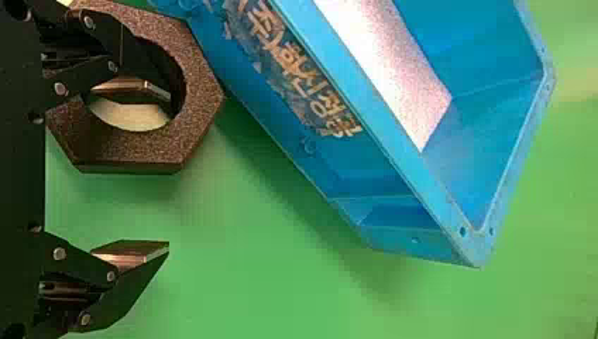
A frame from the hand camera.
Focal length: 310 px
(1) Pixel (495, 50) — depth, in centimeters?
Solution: 30.1 centimeters
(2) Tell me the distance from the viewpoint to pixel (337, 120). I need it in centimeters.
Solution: 20.3 centimeters
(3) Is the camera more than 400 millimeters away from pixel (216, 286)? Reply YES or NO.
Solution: NO
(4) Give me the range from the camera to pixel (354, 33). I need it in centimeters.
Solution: 29.4 centimeters
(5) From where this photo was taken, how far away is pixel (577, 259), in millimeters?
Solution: 512 millimeters
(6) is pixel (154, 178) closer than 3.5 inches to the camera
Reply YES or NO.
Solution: NO
